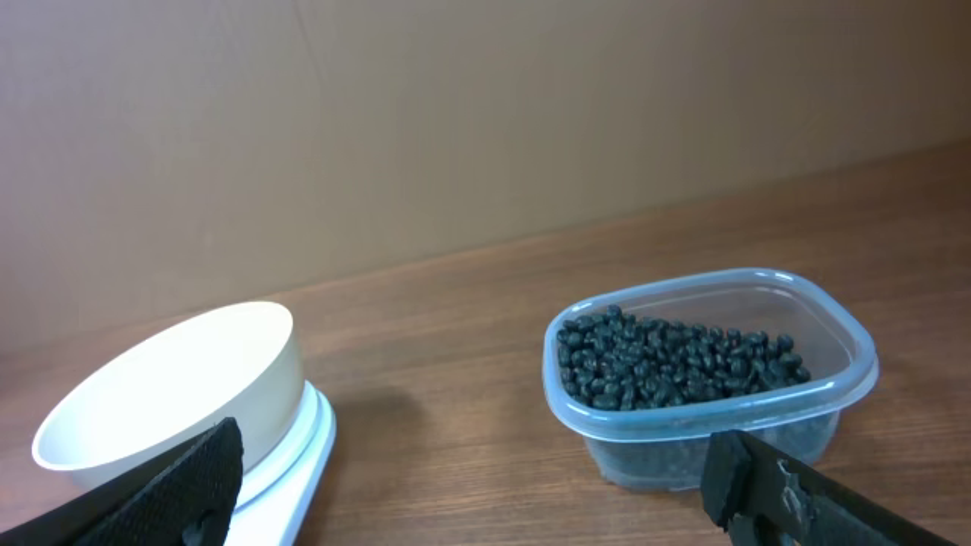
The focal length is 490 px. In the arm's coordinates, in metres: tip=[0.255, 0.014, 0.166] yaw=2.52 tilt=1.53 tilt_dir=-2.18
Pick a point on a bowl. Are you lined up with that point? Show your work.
Bowl: pixel (645, 442)
Spot straight below the gripper: below the picture
Gap right in the picture ≈ 0.049 m
Gap up in the picture ≈ 0.102 m
Picture right, in the arm's axes = (cos(yaw), sin(yaw)) = (cos(2.52), sin(2.52)) = (-0.813, 0.582)
Picture up, in the arm's axes = (-sin(yaw), cos(yaw)) = (-0.582, -0.813)
Move = gap right · picture right + gap up · picture up = 0.049 · (-0.813, 0.582) + 0.102 · (-0.582, -0.813) = (-0.099, -0.054) m
Goal = tip + move = (0.255, 0.014) + (-0.099, -0.054) = (0.156, -0.040) m
Distance to move = √((-0.099)² + (-0.054)²) = 0.113 m
Lined up (within 0.02 m)? 0.113 ≥ 0.02, so no
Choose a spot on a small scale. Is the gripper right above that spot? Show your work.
Small scale: pixel (281, 480)
Spot straight below the gripper: below the picture
Gap right in the picture ≈ -0.180 m
Gap up in the picture ≈ 0.157 m
Picture right, in the arm's axes = (cos(yaw), sin(yaw)) = (cos(2.52), sin(2.52)) = (-0.813, 0.582)
Picture up, in the arm's axes = (-sin(yaw), cos(yaw)) = (-0.582, -0.813)
Move = gap right · picture right + gap up · picture up = -0.180 · (-0.813, 0.582) + 0.157 · (-0.582, -0.813) = (0.055, -0.232) m
Goal = tip + move = (0.255, 0.014) + (0.055, -0.232) = (0.310, -0.218) m
Distance to move = √(0.055² + (-0.232)²) = 0.238 m
Lined up (within 0.02 m)? 0.238 ≥ 0.02, so no
